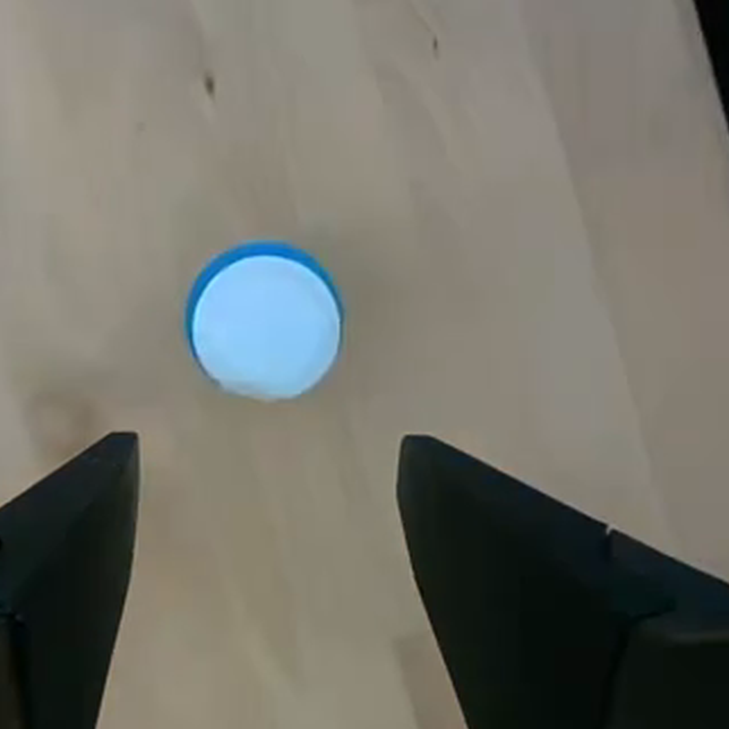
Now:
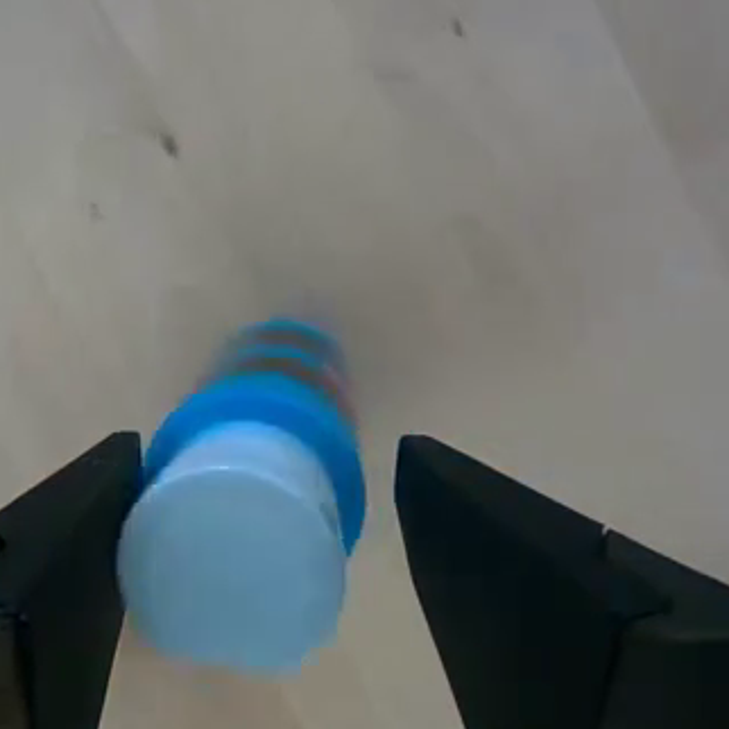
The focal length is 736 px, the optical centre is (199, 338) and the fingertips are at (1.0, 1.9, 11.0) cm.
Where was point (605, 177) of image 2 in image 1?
[523, 183]
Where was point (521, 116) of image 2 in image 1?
[472, 123]
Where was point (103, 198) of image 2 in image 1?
[148, 118]
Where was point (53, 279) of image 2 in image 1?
[95, 175]
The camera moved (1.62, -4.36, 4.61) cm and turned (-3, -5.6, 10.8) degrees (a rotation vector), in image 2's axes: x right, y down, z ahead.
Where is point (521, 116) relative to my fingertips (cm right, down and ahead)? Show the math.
Same point in image 1: (472, 123)
Lens distortion: small
With the camera's turn undone = (472, 123) rotated by (3, 5.6, -10.8) degrees = (510, 13)
Parallax in y = 13 - 116 = -103 px
Pixels from centre = 13 - 338 = -325 px
Depth = (focal length * move down - pixels from centre * move ahead) / parallax = (736 * (-4.36) - (-325) * 4.61) / (-103) = (-3208.96 - (-1498.25)) / (-103) = -1710.71 / (-103) = 16.6 cm
Right of the camera = (x - centre x) * depth / focal length = (521 - 199) * 16.6 / 736 = 7.3 cm
Down from the camera = (y - centre y) * depth / focal length = (116 - 338) * 16.6 / 736 = -5.0 cm
From the fingertips = (right, down, depth) - fingertips = (7.3, -5.0, 16.6) - (1.0, 1.9, 11.0) = (6.3, -6.9, 5.6) cm
Would closing now pinch that exact spot? no
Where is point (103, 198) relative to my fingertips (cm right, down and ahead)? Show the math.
Same point in image 1: (148, 118)
Lens distortion: small
With the camera's turn undone = (148, 118) rotated by (3, 5.6, -10.8) degrees = (175, 84)
Parallax in y = 84 - 198 = -114 px
Pixels from centre = 84 - 338 = -254 px
Depth = (focal length * move down - pixels from centre * move ahead) / parallax = (736 * (-4.36) - (-254) * 4.61) / (-114) = (-3208.96 - (-1170.94)) / (-114) = -2038.02 / (-114) = 17.9 cm
Right of the camera = (x - centre x) * depth / focal length = (103 - 199) * 17.9 / 736 = -2.3 cm
Down from the camera = (y - centre y) * depth / focal length = (198 - 338) * 17.9 / 736 = -3.4 cm
From the fingertips = (right, down, depth) - fingertips = (-2.3, -3.4, 17.9) - (1.0, 1.9, 11.0) = (-3.3, -5.3, 6.9) cm
Would closing now pinch that exact spot? no
